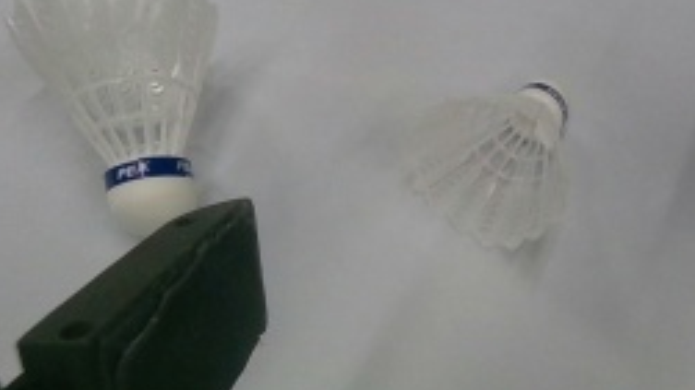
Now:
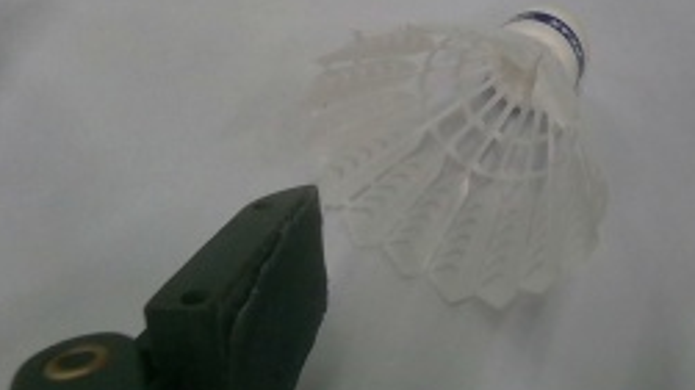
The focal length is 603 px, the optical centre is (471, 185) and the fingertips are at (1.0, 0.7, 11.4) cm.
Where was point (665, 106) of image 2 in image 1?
[621, 142]
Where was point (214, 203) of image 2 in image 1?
[354, 188]
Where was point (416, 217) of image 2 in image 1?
[465, 200]
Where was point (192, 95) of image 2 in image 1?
[340, 125]
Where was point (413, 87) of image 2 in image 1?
[466, 125]
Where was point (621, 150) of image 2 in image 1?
[590, 168]
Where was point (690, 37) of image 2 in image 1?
[643, 97]
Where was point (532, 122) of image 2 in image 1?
[535, 149]
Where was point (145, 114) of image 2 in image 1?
[314, 135]
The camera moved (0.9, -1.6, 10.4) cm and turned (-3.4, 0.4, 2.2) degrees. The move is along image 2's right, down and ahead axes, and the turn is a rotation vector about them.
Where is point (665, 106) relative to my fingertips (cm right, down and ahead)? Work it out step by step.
In image 1: (621, 142)
Lens distortion: small
Corrected for the turn = (621, 142) rotated by (3.4, -0.4, -2.2) degrees = (615, 100)
Shift in x = 615 - 665 = -50 px
Pixels from centre = 615 - 471 = 144 px
Depth = (focal length * move right - pixels from centre * move ahead) / shift = (603 * 0.9 - 144 * 10.4) / (-50) = (542.7 - 1497.6) / (-50) = -954.9 / (-50) = 19.1 cm
Right of the camera = (x - centre x) * depth / focal length = (665 - 471) * 19.1 / 603 = 6.1 cm
Down from the camera = (y - centre y) * depth / focal length = (106 - 185) * 19.1 / 603 = -2.5 cm
Offset = (right, down, depth) - fingertips = (6.1, -2.5, 19.1) - (1.0, 0.7, 11.4) = (5.1, -3.2, 7.7) cm
Is that point where the fingertips would close? no
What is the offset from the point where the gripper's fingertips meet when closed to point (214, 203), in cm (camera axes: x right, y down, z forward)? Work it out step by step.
In image 1: (354, 188)
Lens distortion: small
Corrected for the turn = (354, 188) rotated by (3.4, -0.4, -2.2) degrees = (349, 157)
Shift in x = 349 - 214 = 135 px
Pixels from centre = 349 - 471 = -122 px
Depth = (focal length * move right - pixels from centre * move ahead) / shift = (603 * 0.9 - (-122) * 10.4) / 135 = (542.7 - (-1268.8)) / 135 = 1811.5 / 135 = 13.4 cm
Right of the camera = (x - centre x) * depth / focal length = (214 - 471) * 13.4 / 603 = -5.7 cm
Down from the camera = (y - centre y) * depth / focal length = (203 - 185) * 13.4 / 603 = 0.4 cm
Offset = (right, down, depth) - fingertips = (-5.7, 0.4, 13.4) - (1.0, 0.7, 11.4) = (-6.7, -0.3, 2.0) cm
Is that point where the fingertips would close? no
